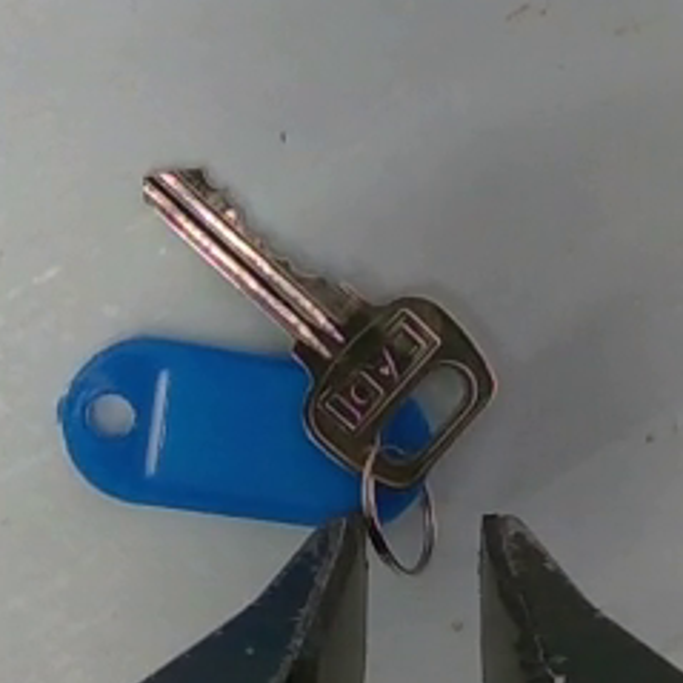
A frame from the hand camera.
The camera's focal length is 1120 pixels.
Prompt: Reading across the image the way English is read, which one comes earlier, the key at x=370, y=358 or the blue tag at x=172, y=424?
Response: the blue tag

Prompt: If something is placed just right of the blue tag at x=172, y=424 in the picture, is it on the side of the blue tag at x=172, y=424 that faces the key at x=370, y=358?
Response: yes

